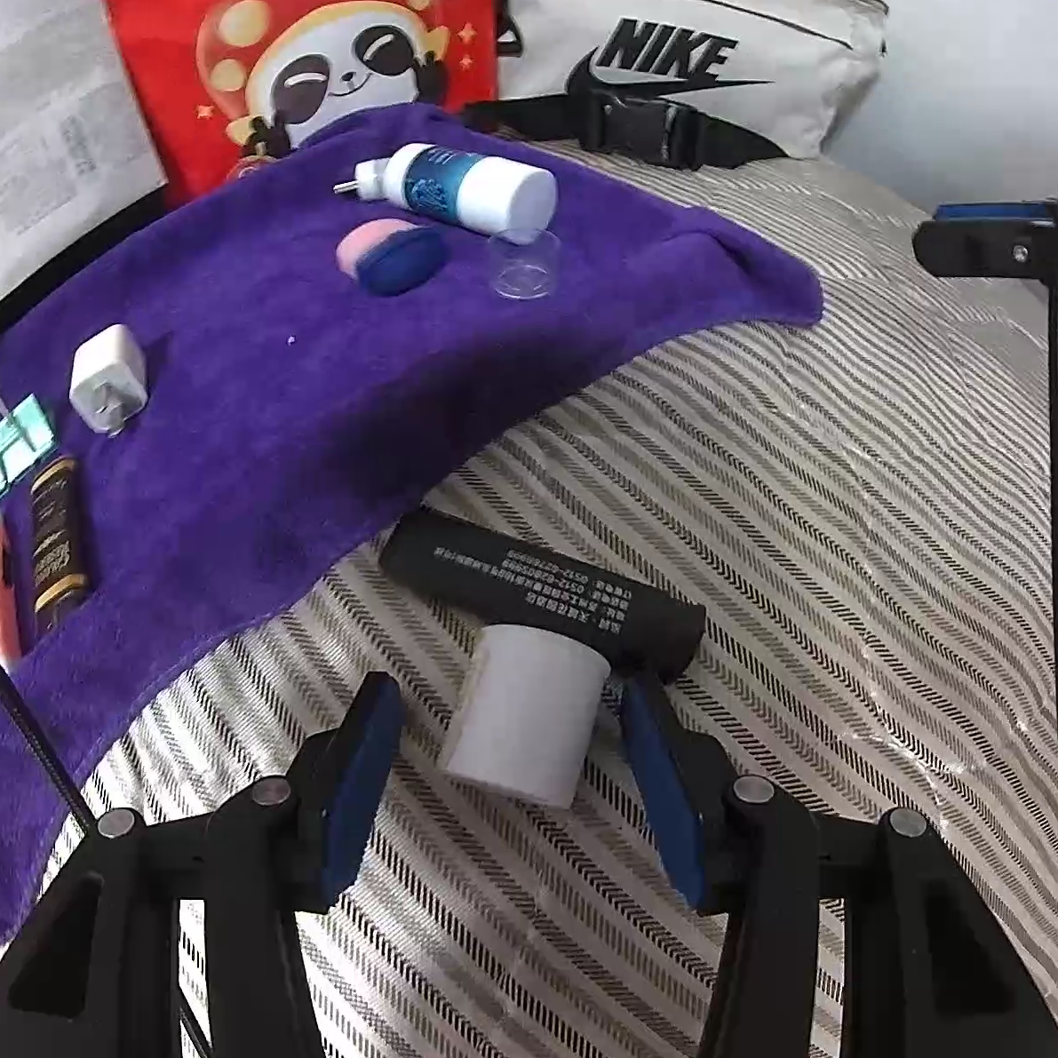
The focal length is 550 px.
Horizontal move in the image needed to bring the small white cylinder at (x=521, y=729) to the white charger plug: left.
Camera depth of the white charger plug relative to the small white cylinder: farther.
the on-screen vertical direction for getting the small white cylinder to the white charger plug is up
